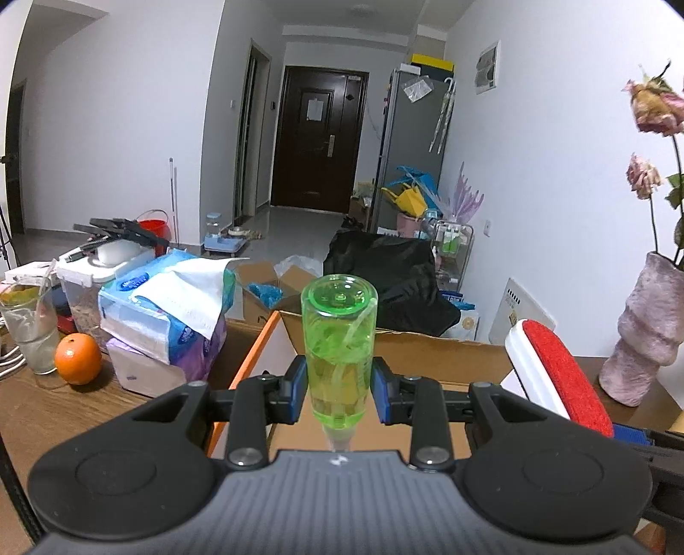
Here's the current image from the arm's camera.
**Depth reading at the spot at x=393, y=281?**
around 1.41 m

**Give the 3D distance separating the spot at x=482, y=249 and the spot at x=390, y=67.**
around 3.45 m

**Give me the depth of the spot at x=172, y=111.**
around 2.05 m

